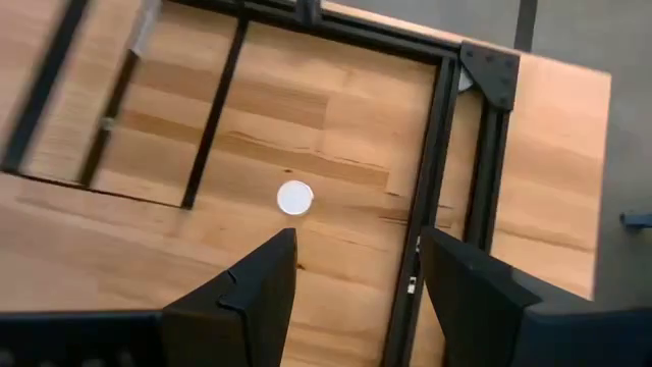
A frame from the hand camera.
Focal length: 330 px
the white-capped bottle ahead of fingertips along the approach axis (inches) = 7.7
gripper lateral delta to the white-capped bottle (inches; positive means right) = -1.8
